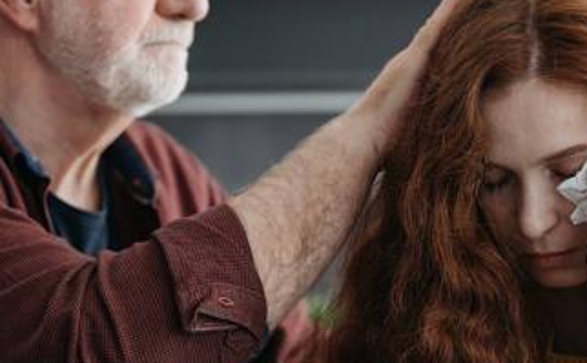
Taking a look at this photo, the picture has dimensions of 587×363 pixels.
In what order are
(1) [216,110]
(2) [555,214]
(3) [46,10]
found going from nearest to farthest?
(2) [555,214]
(3) [46,10]
(1) [216,110]

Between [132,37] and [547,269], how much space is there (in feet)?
2.02

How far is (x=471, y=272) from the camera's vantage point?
1470mm

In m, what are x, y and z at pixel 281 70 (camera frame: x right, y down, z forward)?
(-0.03, -0.27, 3.56)

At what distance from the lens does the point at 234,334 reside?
1408 mm

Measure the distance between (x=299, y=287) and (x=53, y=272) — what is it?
0.81 feet

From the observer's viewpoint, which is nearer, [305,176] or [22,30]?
[305,176]

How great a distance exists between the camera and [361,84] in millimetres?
3177

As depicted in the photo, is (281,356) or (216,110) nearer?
(281,356)

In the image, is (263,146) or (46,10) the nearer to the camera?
(46,10)

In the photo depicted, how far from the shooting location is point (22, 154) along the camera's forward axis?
1.72m

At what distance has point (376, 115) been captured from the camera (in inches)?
60.7

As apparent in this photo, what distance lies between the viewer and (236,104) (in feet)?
11.3

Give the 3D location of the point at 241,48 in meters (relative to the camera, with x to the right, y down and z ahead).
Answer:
(-0.13, -0.33, 3.56)

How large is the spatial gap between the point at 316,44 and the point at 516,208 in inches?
85.1

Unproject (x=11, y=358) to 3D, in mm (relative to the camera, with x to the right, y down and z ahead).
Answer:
(-271, 170, 1394)

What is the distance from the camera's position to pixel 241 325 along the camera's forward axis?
141 cm

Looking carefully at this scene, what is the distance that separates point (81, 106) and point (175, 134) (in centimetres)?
174

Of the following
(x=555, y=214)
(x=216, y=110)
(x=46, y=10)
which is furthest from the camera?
(x=216, y=110)

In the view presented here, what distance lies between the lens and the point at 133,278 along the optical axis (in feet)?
4.63

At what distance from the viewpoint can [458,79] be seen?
1.45 meters

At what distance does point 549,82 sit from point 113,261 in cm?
46

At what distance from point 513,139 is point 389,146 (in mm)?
186
